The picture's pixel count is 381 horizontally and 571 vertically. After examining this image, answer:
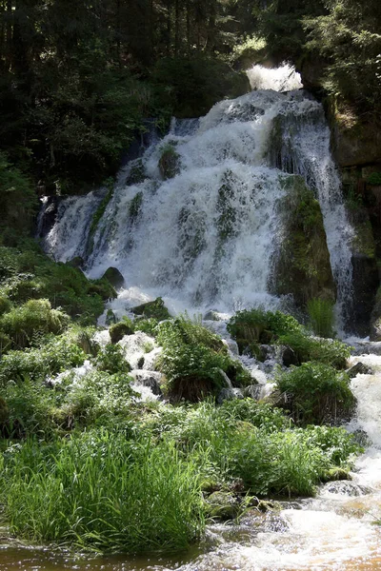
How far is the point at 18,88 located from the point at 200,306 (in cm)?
1237

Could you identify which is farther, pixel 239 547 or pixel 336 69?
pixel 336 69

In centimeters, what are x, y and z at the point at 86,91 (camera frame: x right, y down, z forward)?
(-418, -777, 2273)

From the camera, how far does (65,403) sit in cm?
727

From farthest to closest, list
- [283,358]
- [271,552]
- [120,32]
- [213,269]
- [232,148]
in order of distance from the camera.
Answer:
[120,32], [232,148], [213,269], [283,358], [271,552]

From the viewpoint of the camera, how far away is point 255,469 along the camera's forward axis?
589 cm

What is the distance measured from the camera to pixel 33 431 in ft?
21.4

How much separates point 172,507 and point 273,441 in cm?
219

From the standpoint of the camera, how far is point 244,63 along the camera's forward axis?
33.0m

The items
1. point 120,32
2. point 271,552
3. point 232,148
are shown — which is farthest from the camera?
point 120,32

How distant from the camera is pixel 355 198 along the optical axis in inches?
691

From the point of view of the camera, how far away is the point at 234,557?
436 cm

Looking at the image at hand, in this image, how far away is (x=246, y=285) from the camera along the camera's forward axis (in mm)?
15383

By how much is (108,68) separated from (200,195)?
1118cm

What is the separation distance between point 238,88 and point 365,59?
12157 mm

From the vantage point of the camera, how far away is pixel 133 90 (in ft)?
81.6

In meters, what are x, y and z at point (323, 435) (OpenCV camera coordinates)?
(1.64, 1.85, 7.00)

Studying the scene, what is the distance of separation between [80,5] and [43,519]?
2072 cm

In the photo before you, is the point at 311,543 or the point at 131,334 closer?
the point at 311,543

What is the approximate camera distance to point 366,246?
1641 cm

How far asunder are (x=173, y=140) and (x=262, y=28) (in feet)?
22.5

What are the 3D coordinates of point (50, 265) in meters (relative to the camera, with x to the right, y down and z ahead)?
(-3.56, -0.50, 14.38)

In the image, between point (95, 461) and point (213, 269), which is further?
point (213, 269)
